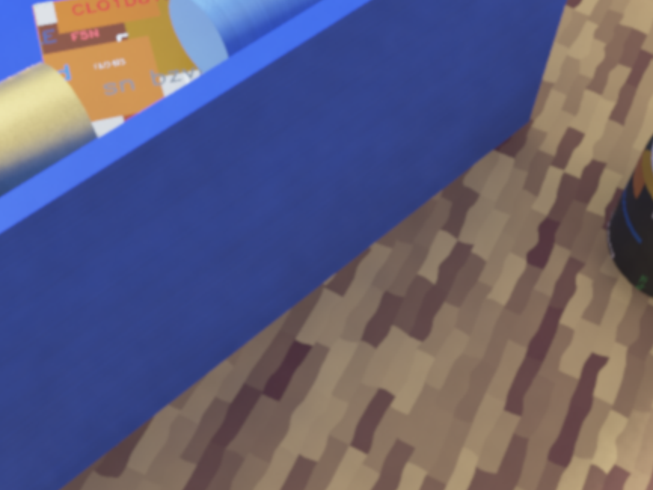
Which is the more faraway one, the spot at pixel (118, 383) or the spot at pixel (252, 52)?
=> The spot at pixel (118, 383).
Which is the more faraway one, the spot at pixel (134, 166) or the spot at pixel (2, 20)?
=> The spot at pixel (2, 20).
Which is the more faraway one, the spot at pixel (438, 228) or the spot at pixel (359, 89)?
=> The spot at pixel (438, 228).
